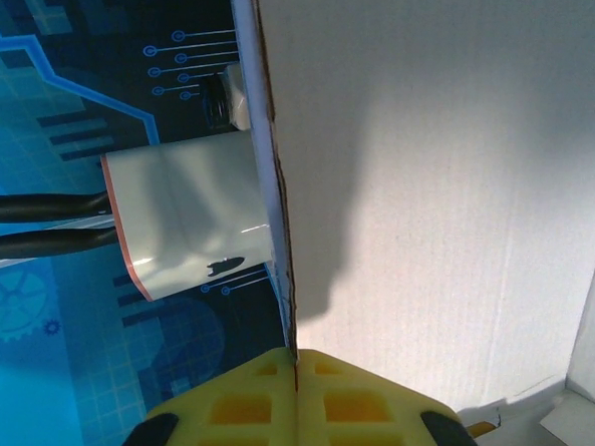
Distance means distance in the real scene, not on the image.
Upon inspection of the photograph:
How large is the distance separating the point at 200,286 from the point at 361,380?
78.1 cm

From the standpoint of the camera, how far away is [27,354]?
2.324 ft

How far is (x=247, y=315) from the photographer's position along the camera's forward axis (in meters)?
0.812

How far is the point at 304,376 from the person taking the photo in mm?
76

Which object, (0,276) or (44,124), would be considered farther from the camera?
(0,276)

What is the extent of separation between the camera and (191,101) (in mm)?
618

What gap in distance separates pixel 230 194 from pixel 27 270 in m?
0.635

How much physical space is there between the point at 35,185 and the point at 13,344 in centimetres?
30.3

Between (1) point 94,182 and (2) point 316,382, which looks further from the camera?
(1) point 94,182

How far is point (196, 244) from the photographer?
0.345 m

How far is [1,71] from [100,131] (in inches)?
6.13

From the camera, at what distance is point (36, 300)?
0.749m

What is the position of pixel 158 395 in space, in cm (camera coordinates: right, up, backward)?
(-25.9, -32.1, -72.0)

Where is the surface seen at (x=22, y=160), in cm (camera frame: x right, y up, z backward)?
(-42.6, 9.6, -59.8)

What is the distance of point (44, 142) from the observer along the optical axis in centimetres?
58.3

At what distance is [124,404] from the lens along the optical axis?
704 mm

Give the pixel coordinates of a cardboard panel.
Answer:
(441,181)

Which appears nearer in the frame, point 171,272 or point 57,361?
point 171,272
